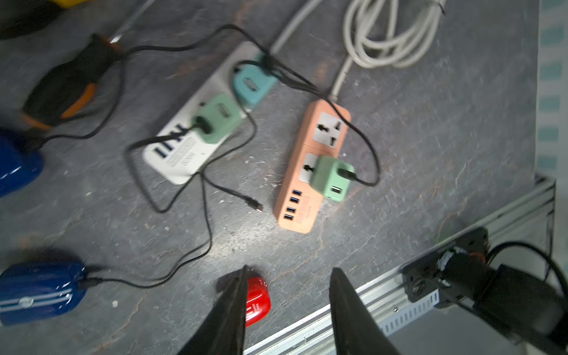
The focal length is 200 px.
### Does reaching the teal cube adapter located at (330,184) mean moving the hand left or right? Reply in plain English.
From the hand's current position, the teal cube adapter located at (330,184) is to the right.

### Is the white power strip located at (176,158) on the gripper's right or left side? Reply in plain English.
Relative to the gripper, the white power strip located at (176,158) is on the left.

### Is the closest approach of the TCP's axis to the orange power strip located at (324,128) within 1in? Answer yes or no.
No.

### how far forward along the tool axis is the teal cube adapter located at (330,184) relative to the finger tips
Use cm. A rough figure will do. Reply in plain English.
Along the tool axis, the teal cube adapter located at (330,184) sits beyond the tool tip by 12cm.

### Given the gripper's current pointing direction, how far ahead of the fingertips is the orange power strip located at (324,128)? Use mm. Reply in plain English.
The fingertips would draw even with the orange power strip located at (324,128) after a forward move of 177mm.

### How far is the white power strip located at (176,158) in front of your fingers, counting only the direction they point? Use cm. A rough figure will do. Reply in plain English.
In the pointing direction, the distance still to close between the jaws and the white power strip located at (176,158) is 13cm.

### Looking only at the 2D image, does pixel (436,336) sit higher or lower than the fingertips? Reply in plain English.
Pixel (436,336) is lower in the 2D image.

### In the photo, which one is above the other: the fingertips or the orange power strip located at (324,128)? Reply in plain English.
In the photo, the orange power strip located at (324,128) is above the fingertips.

